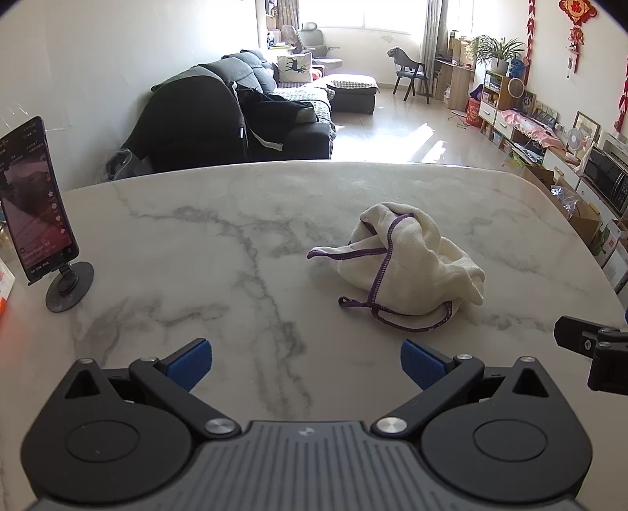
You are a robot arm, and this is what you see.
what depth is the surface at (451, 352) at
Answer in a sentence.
It's 21.6 centimeters away.

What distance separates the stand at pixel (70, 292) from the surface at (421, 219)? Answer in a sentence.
It's about 39.8 centimeters.

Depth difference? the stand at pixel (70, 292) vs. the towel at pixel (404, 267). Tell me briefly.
By about 4.8 centimeters.

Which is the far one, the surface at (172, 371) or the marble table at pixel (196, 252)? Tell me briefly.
Farther: the marble table at pixel (196, 252)

